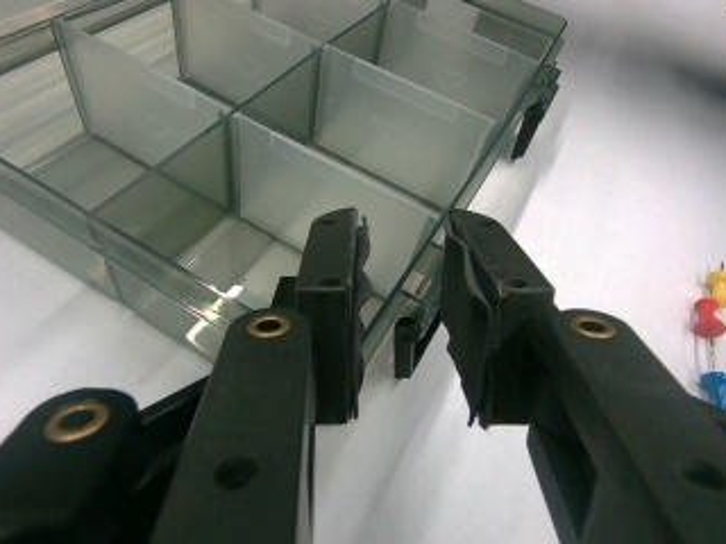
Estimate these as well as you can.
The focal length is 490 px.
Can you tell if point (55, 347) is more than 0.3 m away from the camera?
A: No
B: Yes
A
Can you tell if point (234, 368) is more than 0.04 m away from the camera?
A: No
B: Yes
B
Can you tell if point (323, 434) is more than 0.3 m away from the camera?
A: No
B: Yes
A
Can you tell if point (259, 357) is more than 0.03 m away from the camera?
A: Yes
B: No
A
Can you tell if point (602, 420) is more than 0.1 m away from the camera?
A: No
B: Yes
A
